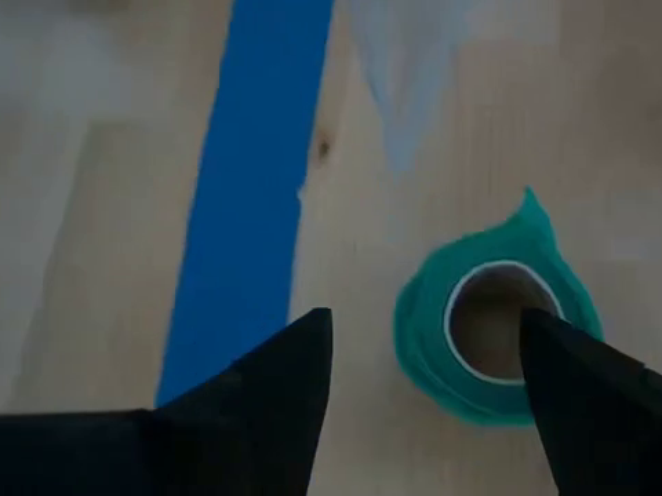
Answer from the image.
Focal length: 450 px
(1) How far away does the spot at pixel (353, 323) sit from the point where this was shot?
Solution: About 16.6cm.
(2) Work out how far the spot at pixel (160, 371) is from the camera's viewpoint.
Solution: About 18.6cm.
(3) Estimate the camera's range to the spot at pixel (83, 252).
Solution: About 21.4cm.
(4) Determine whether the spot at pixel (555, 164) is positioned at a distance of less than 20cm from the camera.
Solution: Yes.
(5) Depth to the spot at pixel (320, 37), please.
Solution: About 20.3cm.
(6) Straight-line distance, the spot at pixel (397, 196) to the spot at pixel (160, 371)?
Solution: About 11.9cm.
